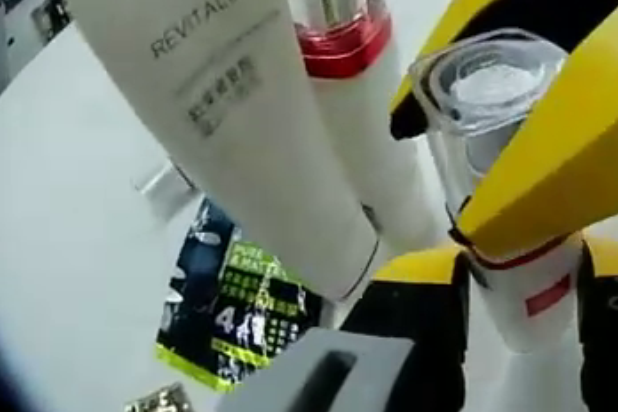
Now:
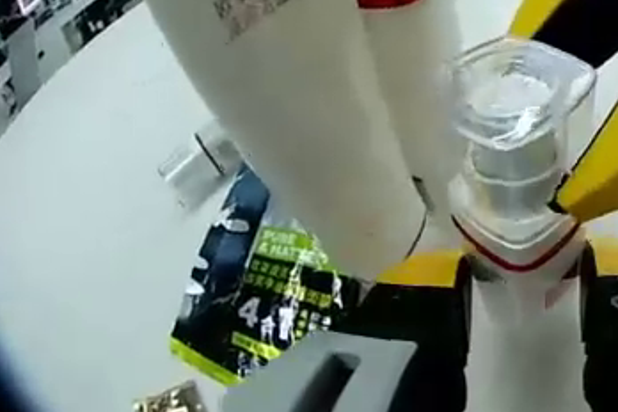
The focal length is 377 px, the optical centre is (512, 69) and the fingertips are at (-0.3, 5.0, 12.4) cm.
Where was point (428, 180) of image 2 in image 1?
[378, 206]
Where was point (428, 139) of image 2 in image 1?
[377, 174]
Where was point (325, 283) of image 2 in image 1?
[292, 294]
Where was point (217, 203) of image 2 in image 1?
[190, 215]
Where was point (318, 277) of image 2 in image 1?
[285, 288]
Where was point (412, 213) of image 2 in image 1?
[364, 240]
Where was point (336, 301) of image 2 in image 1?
[302, 310]
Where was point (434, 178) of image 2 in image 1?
[384, 204]
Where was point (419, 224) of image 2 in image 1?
[373, 246]
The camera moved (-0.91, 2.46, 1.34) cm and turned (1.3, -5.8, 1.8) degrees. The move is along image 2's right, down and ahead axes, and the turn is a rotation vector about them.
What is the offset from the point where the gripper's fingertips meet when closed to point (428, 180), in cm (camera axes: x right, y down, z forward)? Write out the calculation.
Same point in image 1: (378, 206)
Lens distortion: too large to triangulate
Depth by eye ≈ 14.8 cm
Right of the camera ≈ -3.5 cm
Down from the camera ≈ 4.6 cm
Offset = (right, down, depth) − fingertips = (-3.5, 4.6, 14.8) − (-0.3, 5.0, 12.4) = (-3.2, -0.4, 2.4) cm
Between the fingers? no
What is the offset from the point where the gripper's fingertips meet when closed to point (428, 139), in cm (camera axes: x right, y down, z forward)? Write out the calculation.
Same point in image 1: (377, 174)
Lens distortion: too large to triangulate
Depth by eye ≈ 13.5 cm
Right of the camera = (x − centre x) × depth ÷ focal length = (428 − 512) × 13.5 ÷ 377 = -3.0 cm
Down from the camera = (y − centre y) × depth ÷ focal length = (139 − 69) × 13.5 ÷ 377 = 2.5 cm
Offset = (right, down, depth) − fingertips = (-3.0, 2.5, 13.5) − (-0.3, 5.0, 12.4) = (-2.7, -2.5, 1.1) cm
Between the fingers? no
